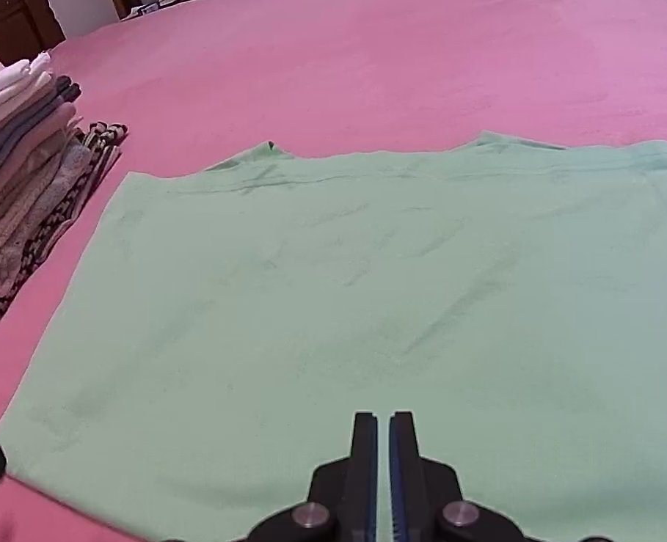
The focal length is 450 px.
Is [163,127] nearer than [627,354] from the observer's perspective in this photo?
No

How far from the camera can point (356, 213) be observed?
1.000 feet

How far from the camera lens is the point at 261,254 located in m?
0.300

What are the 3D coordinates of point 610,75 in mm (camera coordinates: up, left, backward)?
(217, -287, -379)

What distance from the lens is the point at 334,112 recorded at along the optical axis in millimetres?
421

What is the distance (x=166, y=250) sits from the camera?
327 mm

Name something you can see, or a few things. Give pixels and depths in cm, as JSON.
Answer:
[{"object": "light green garment", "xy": [378, 300], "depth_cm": 25.1}, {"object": "pink bed", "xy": [452, 43], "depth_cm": 49.5}]

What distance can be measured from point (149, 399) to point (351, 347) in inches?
4.89

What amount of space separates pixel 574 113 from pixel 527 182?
0.409 ft

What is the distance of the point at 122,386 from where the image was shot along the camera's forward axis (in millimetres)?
252

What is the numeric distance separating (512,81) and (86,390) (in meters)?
0.455

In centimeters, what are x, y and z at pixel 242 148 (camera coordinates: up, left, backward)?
(11.9, 8.9, -41.8)

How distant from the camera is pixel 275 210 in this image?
328 millimetres

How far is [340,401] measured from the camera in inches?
8.47

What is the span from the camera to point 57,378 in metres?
0.268

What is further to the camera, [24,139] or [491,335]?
[24,139]

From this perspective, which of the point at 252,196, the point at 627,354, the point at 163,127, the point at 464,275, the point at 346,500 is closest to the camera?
the point at 346,500

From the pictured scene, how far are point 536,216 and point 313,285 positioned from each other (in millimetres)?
146
